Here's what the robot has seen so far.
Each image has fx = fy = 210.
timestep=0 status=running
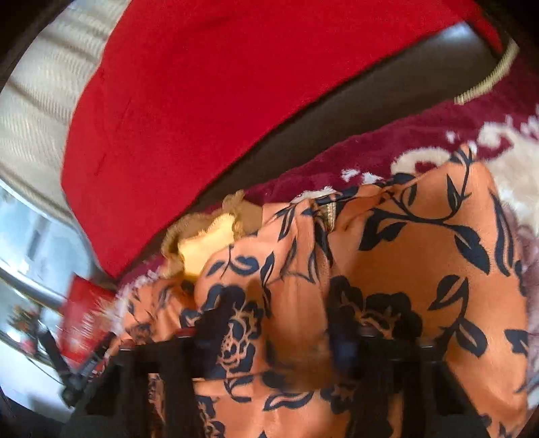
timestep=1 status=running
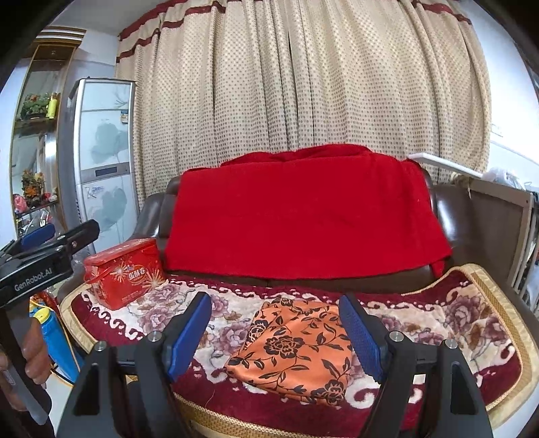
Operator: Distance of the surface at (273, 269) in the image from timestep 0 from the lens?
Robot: 121 mm.
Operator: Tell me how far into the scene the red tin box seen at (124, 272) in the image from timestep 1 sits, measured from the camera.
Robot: 631 mm.
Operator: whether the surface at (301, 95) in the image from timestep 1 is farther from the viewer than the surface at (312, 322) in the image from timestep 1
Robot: Yep.
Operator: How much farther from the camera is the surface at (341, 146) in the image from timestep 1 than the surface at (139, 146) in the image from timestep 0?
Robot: 548 mm.
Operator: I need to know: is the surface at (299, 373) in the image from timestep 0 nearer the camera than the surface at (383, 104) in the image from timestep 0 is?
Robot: Yep.
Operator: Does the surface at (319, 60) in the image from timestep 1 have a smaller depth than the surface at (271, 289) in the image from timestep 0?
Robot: Nope.
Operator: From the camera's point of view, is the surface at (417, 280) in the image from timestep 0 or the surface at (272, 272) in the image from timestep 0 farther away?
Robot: The surface at (272, 272) in the image from timestep 0.
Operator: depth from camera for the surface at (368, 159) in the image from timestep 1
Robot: 780 mm.
